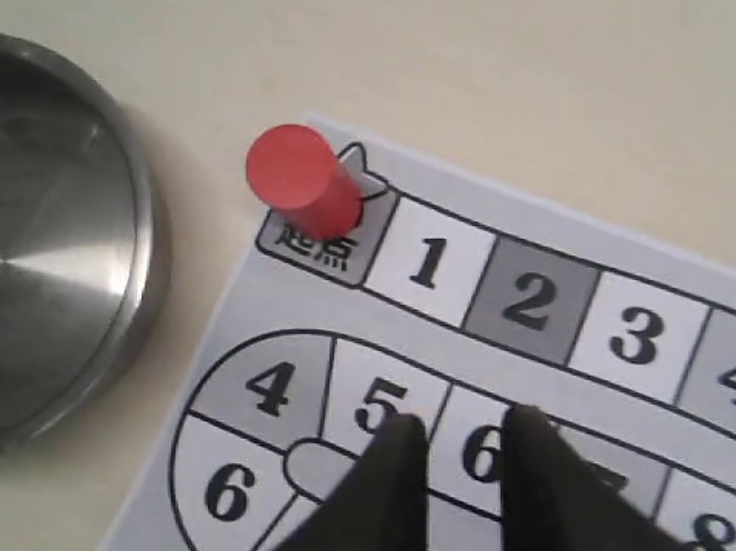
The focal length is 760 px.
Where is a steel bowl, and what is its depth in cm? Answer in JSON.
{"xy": [56, 257], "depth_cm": 34.7}
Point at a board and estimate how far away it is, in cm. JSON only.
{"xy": [719, 393], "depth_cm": 30.9}
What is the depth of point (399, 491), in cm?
8.9
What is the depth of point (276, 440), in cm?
32.3
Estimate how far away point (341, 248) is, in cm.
33.6
